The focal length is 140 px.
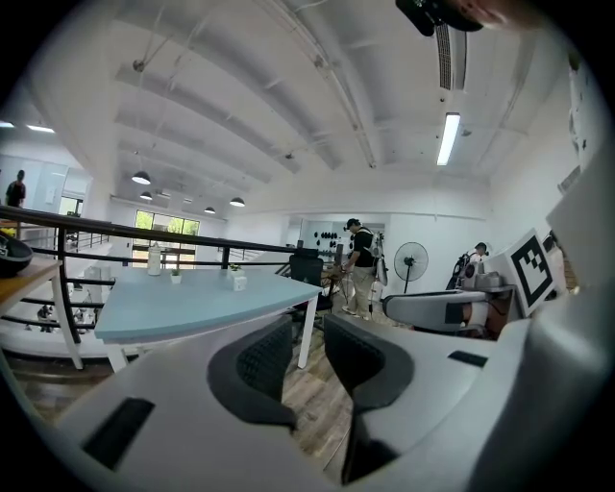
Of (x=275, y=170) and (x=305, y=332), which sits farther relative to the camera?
(x=275, y=170)

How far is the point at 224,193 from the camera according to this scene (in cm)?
599.5

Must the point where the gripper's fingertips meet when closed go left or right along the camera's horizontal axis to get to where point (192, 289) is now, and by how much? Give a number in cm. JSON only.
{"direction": "left", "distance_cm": 59.6}

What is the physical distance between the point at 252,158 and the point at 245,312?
498.1cm

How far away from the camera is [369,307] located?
1.79 meters

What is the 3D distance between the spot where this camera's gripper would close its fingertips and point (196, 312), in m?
0.57

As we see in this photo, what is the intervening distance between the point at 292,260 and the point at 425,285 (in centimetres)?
295.2

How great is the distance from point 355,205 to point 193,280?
3.81 meters

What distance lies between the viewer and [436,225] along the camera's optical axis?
2639 mm

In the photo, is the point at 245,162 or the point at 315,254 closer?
the point at 315,254

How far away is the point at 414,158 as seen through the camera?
2.73 metres

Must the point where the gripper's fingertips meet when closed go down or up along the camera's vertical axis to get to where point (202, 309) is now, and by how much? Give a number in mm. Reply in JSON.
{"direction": "down", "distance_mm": 202}

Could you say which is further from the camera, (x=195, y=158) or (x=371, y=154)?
(x=195, y=158)

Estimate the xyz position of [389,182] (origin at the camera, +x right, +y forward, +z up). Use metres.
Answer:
(2.115, 3.294, 1.607)

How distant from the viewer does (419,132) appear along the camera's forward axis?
1.93 meters

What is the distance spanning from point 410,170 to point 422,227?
1480 mm

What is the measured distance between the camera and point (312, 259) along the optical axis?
2183 millimetres

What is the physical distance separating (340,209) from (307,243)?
2.95 meters

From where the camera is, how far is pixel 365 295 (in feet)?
6.57

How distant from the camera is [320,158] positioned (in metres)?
3.60

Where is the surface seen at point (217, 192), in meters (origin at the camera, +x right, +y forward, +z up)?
(-4.124, 5.868, 2.378)

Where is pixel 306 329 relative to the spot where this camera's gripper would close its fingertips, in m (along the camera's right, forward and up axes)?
(-0.020, 0.971, -0.635)

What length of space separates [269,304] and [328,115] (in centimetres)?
341.0

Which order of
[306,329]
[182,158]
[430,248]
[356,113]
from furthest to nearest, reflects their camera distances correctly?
[182,158] → [430,248] → [356,113] → [306,329]

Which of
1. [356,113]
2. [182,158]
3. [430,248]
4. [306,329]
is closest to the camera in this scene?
[306,329]

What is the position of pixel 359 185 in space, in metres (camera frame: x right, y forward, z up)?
(1.440, 3.721, 1.610)

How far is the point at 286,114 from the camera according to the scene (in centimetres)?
230.5
